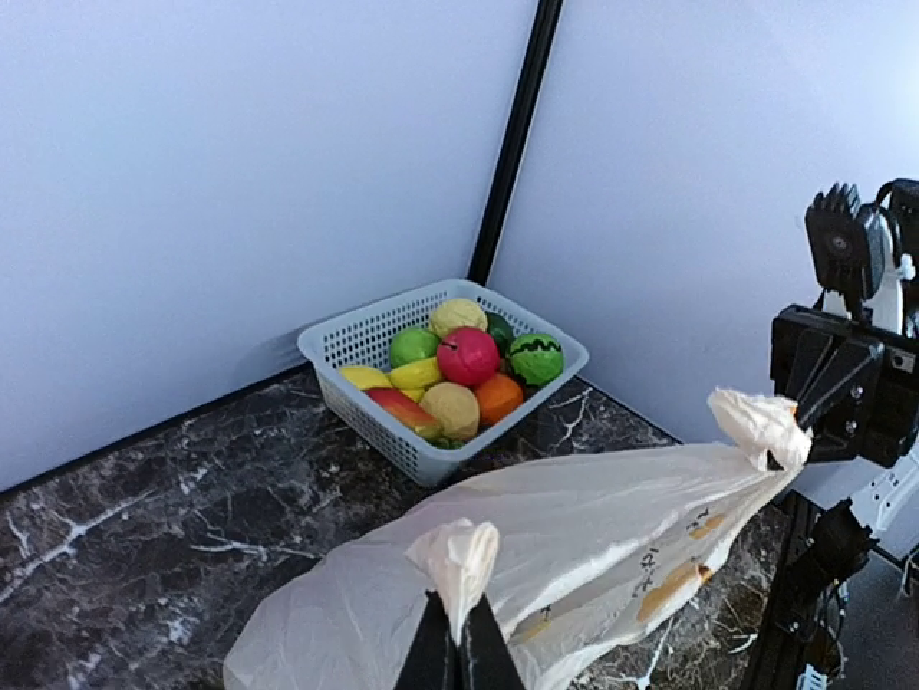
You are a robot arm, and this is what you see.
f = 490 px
**If you need the longer item, which of the white basket at (355, 337) or the red fruit at (467, 352) should you not choose?
(A) the red fruit (B) the white basket**
(A)

**Which of the white basket at (355, 337) or the red fruit at (467, 352) would a compact lightbox more easily hold for photographing?
(A) the white basket (B) the red fruit**
(B)

